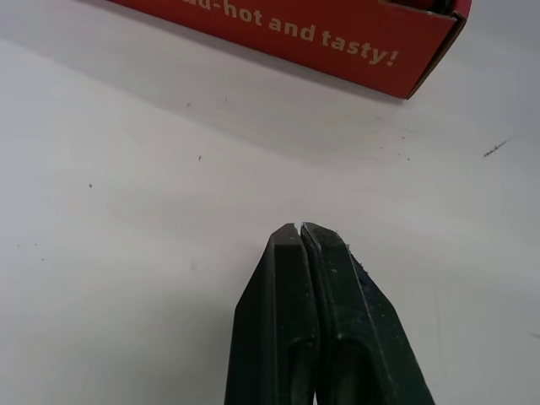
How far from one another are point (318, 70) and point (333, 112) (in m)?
0.023

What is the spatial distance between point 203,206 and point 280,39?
0.282 ft

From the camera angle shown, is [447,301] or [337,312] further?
[447,301]

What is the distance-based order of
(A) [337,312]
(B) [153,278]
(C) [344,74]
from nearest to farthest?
1. (A) [337,312]
2. (B) [153,278]
3. (C) [344,74]

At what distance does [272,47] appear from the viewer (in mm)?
161

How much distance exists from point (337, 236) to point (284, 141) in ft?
0.279

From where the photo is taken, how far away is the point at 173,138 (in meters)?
0.153

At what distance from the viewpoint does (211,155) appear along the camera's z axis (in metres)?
0.150

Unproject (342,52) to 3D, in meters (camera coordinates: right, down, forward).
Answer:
(0.032, -0.067, 0.148)

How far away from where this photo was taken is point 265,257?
0.250ft

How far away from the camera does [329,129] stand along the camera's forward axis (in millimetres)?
158

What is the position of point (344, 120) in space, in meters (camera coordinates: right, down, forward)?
(0.035, -0.040, 0.161)

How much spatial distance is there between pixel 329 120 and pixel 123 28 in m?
0.122

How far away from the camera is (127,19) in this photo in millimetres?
180

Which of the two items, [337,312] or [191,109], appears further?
[191,109]

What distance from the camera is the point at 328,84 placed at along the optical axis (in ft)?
0.554

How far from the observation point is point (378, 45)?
0.452 feet

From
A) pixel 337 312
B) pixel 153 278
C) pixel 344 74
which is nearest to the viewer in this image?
pixel 337 312

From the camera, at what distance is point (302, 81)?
0.169 metres

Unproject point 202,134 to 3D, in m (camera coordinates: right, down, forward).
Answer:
(-0.032, -0.031, 0.155)

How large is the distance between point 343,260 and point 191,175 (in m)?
0.093

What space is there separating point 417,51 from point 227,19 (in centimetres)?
8.7

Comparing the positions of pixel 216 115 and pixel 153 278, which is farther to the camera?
pixel 216 115
